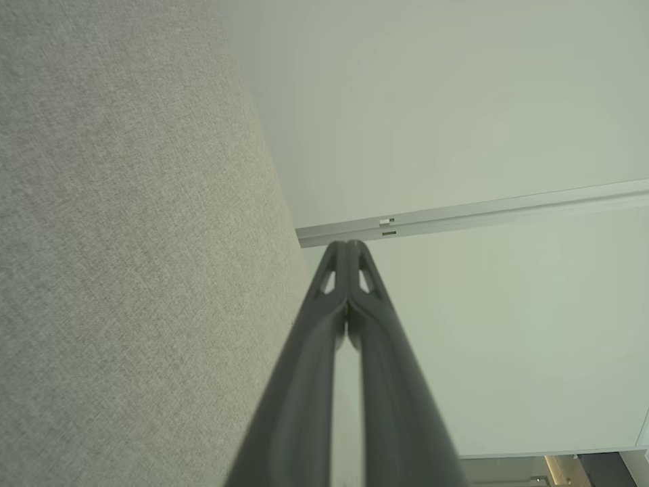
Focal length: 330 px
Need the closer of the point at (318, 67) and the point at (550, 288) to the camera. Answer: point at (318, 67)
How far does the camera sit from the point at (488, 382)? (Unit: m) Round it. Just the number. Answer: 1.00
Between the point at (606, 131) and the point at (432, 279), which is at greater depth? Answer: point at (432, 279)
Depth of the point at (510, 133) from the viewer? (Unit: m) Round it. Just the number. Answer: 0.65
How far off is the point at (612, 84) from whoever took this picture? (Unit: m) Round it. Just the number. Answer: 0.59
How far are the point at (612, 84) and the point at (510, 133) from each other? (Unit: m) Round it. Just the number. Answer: 0.20
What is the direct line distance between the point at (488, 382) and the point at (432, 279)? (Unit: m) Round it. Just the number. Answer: 0.43
